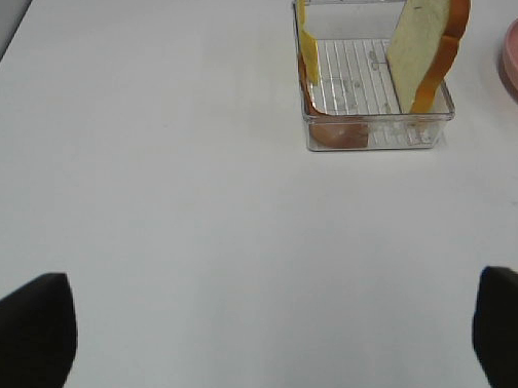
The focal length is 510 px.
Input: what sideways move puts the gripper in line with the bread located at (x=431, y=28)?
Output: Maybe 14.3 centimetres to the right.
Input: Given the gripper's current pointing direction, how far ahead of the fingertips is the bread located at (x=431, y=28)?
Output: About 36.1 centimetres along the axis.
